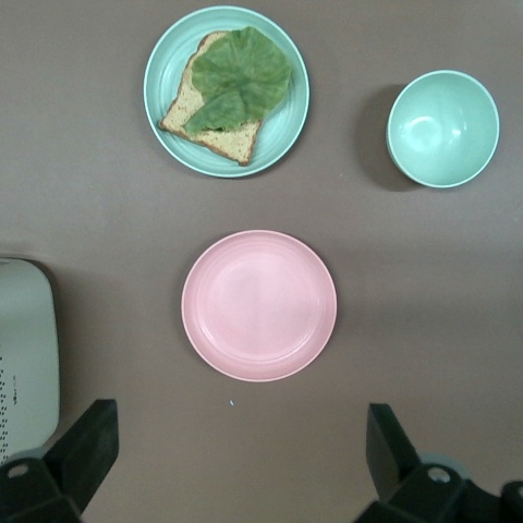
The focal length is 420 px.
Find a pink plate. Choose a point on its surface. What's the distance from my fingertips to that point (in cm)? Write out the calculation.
Where the fingertips would meet: pixel (243, 425), depth ≈ 16.4 cm
Pink plate: pixel (258, 294), depth ≈ 56.2 cm
Forward = object depth - fingertip depth = 56.2 - 16.4 = 39.8 cm
Right of the fingertips ≈ -0.5 cm
Down from the fingertips ≈ -2.5 cm
Total distance = √(forward² + right² + down²) = √(39.8² + (-0.5)² + (-2.5)²) = 39.9 cm
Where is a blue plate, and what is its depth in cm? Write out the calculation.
Location: (282, 125)
Edge pixels: (144, 92), (308, 92)
Span in pixels = 308 - 144 = 164 px
Actual span ≈ 20.1 cm
Distance = focal length × actual span / span in pixels = 420 × 20.1 / 164 = 51.5 cm
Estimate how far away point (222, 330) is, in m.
0.564
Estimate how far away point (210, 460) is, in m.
0.589
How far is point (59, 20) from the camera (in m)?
0.512
